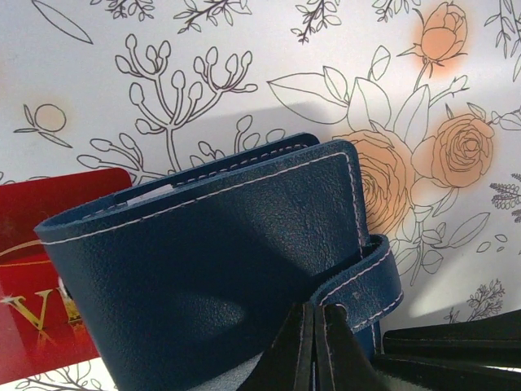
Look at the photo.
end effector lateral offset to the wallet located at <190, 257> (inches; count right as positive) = -1.2
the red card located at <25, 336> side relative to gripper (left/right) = left
